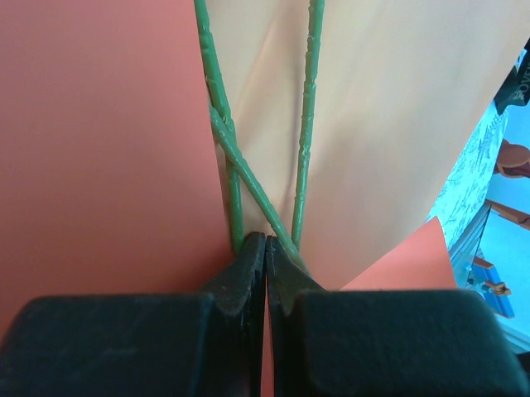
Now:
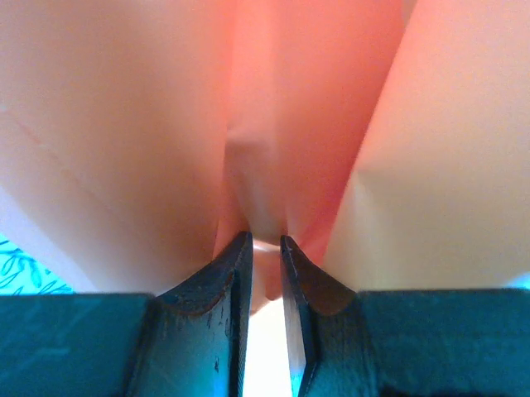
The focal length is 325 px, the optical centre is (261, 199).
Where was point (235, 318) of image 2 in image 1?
on the gripper
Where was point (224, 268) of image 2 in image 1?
on the gripper
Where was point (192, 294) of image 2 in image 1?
on the gripper
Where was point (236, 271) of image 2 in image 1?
on the gripper
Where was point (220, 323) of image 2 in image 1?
on the gripper
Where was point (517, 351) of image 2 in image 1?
on the gripper
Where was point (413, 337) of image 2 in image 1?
on the gripper
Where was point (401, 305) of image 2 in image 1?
on the gripper
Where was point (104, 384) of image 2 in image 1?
on the gripper
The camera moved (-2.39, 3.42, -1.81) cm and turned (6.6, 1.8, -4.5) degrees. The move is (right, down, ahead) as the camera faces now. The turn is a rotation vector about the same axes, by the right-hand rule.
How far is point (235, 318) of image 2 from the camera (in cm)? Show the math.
Match in image 1: it moves with the camera, so can't triangulate
Estimated depth ~ 8.9 cm
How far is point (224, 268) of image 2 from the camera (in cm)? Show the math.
Match in image 1: it moves with the camera, so can't triangulate
Estimated depth ~ 10.0 cm
